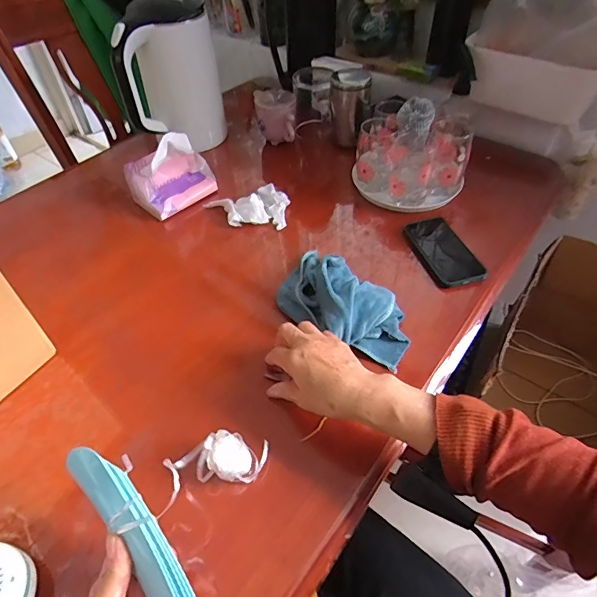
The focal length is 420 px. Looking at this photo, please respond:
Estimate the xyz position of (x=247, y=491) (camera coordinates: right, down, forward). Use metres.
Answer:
(-0.050, 0.192, 0.417)

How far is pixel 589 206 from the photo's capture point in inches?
33.74

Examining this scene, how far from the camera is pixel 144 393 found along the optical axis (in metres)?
0.488

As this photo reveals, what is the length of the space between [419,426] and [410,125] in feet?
1.543

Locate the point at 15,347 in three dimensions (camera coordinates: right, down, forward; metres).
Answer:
(-0.314, 0.055, 0.467)

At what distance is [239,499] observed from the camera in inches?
16.35

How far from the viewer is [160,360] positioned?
52.2 cm

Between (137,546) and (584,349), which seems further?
(584,349)

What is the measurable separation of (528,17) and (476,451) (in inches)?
27.85

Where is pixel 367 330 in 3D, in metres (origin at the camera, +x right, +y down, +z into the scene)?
(0.084, 0.038, 0.508)

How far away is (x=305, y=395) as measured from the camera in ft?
1.351

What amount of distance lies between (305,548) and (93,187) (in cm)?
69.6

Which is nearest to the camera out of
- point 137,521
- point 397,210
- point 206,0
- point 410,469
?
point 137,521

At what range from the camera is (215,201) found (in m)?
0.707

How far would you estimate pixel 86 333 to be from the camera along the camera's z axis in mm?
560

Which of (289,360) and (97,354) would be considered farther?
(97,354)

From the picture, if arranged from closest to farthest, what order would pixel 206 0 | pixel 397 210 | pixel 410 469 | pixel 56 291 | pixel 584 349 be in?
pixel 410 469
pixel 56 291
pixel 397 210
pixel 584 349
pixel 206 0

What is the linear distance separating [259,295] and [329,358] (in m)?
0.215

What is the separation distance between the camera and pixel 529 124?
78.0 centimetres

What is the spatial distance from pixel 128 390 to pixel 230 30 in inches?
40.06

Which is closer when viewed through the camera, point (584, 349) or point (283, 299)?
point (283, 299)

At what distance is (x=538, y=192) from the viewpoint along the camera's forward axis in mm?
817

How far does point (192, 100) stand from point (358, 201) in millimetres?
369
